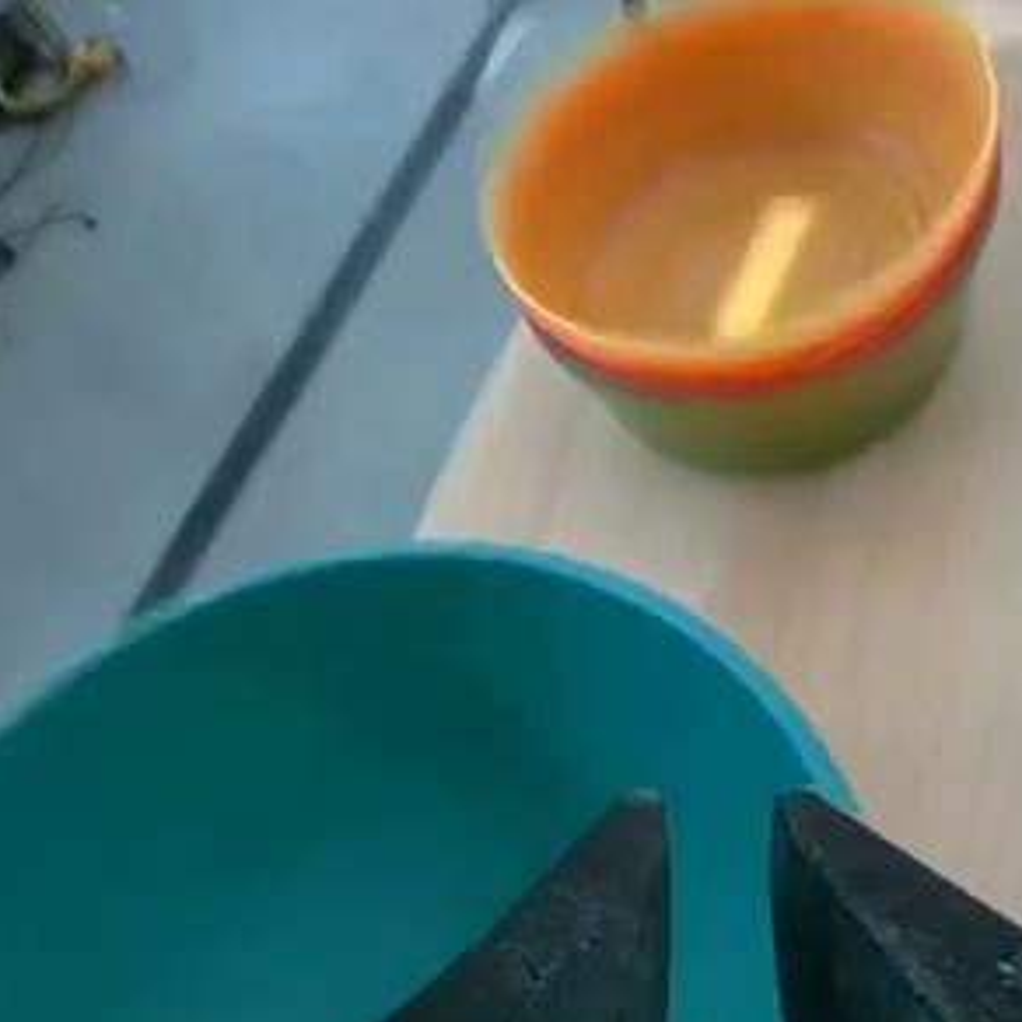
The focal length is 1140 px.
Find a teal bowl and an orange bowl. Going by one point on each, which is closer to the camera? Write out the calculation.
Teal bowl: pixel (197, 869), depth ≈ 20.4 cm
Orange bowl: pixel (757, 106), depth ≈ 29.6 cm
Comparison: 20.4 < 29.6
Closer: teal bowl
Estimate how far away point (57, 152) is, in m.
2.294
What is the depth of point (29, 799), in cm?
18.4
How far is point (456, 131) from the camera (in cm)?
194.6
